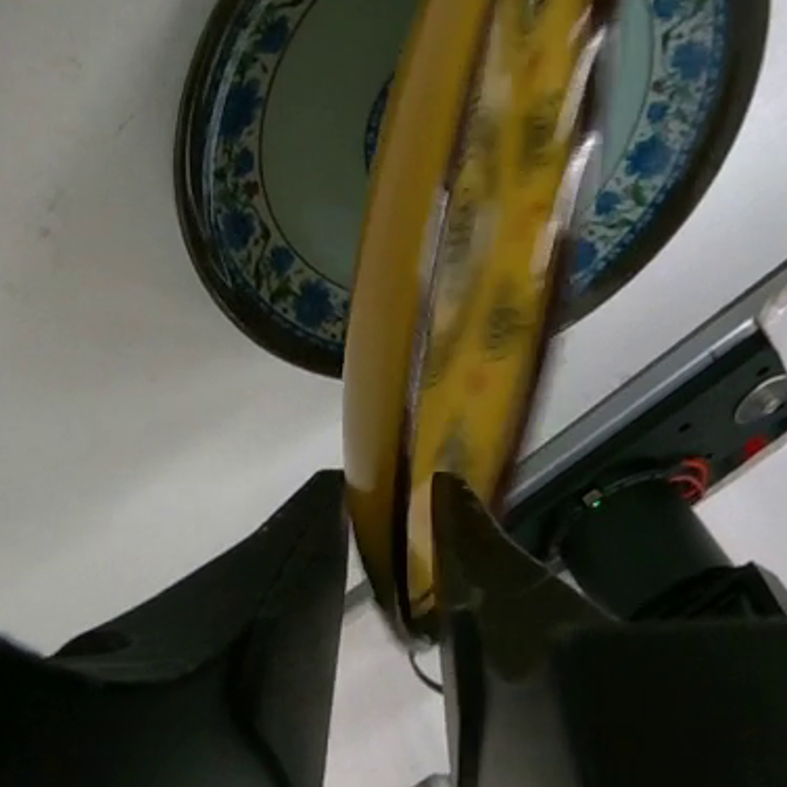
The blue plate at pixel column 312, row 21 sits 9.7 cm from the gripper's fingertips.
